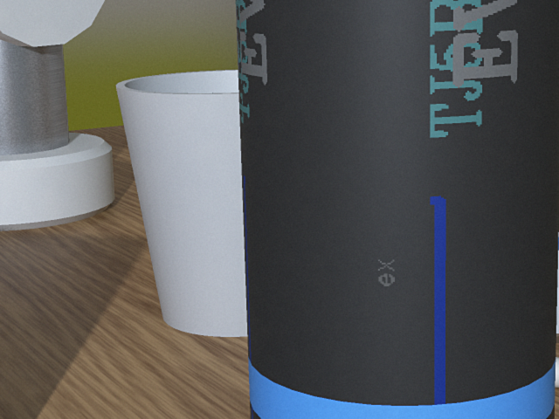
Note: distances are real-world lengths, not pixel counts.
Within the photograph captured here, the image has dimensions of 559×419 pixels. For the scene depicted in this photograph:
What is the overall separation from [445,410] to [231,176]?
0.215 metres

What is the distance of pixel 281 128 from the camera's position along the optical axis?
178 millimetres

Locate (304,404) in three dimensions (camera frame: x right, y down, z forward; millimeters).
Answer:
(4, 31, 185)

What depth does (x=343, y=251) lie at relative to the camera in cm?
17.5

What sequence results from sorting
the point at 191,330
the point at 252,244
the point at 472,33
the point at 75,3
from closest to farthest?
1. the point at 472,33
2. the point at 252,244
3. the point at 191,330
4. the point at 75,3

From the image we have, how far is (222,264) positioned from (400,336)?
22.5cm

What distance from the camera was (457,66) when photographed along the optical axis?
0.551ft

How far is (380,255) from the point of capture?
174 mm

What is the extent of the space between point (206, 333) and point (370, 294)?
0.782 feet

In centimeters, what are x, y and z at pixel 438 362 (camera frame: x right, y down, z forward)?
(2.4, 2.3, 17.7)

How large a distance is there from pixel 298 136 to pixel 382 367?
0.037m

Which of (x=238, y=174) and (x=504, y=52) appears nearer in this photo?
(x=504, y=52)

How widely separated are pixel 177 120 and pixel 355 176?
21.7cm

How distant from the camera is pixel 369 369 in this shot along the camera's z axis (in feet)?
0.584

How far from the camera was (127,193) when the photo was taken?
2.173 feet

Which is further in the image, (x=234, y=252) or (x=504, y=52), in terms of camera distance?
(x=234, y=252)

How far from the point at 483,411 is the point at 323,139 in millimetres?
49

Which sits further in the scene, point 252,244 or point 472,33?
point 252,244

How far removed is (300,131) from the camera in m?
0.175

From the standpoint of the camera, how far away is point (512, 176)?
0.575 ft

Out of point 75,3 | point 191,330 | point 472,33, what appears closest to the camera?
point 472,33

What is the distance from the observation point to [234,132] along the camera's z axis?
381 millimetres

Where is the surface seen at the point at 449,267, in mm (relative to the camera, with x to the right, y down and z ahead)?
(25, 9, 174)
